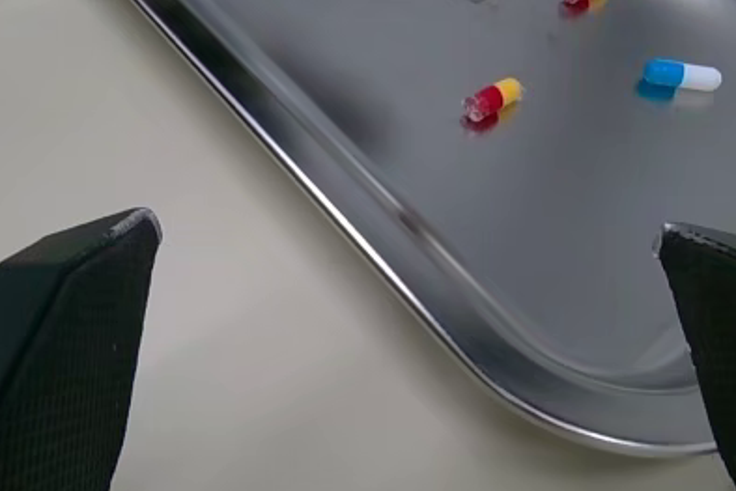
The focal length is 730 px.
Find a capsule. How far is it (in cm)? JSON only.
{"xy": [667, 73], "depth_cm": 21.9}
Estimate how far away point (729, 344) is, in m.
0.085
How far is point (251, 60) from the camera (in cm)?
22.4
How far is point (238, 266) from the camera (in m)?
0.180
